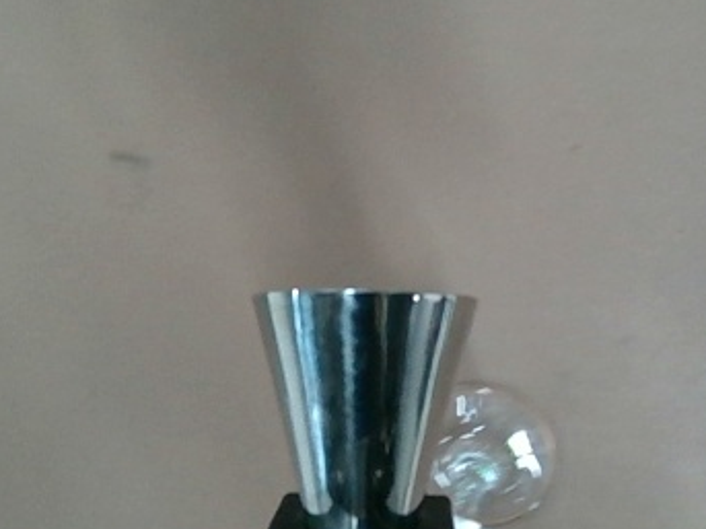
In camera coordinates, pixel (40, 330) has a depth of 40.7 cm.
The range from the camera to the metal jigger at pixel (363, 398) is 13.2 cm.
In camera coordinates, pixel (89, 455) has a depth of 41.4 cm.
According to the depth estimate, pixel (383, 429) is 13.3 cm from the camera.
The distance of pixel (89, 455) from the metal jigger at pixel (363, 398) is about 32.1 cm.
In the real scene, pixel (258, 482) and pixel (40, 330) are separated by 13.2 cm, point to point.
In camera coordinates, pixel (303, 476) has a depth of 14.1 cm.
